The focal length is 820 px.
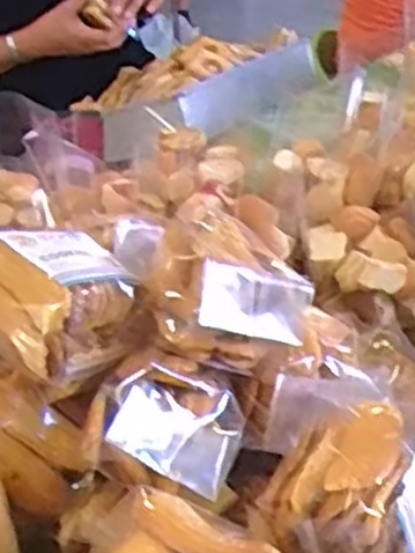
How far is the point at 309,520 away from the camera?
1.485 ft

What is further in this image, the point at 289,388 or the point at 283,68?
the point at 283,68

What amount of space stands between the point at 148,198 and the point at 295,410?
294 mm

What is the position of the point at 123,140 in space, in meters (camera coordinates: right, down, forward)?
(-0.116, -0.187, 1.133)

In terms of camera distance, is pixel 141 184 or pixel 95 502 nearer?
pixel 95 502

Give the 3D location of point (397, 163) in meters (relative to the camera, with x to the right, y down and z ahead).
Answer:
(0.171, -0.102, 0.765)

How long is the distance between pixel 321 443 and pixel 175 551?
115 mm

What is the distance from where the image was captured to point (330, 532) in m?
0.456

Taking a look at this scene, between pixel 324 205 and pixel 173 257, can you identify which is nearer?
pixel 173 257

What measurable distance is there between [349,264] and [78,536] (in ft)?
1.005

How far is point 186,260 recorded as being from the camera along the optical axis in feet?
1.783

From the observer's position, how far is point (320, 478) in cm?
46.5

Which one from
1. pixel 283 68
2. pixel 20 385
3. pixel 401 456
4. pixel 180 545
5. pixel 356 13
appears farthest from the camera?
pixel 356 13

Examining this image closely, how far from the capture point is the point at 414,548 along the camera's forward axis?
0.458 metres

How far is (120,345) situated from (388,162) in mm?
351

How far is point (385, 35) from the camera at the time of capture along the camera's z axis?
174.3cm

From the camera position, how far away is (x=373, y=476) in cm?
45.9

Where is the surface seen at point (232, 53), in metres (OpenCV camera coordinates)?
(0.036, -0.319, 1.196)

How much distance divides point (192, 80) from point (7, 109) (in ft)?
1.245

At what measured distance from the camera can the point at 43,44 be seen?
115.9 cm

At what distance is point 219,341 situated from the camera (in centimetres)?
53.1

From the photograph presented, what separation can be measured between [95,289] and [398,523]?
0.220 meters

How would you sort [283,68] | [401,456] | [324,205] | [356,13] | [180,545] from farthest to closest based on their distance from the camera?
[356,13] → [283,68] → [324,205] → [401,456] → [180,545]
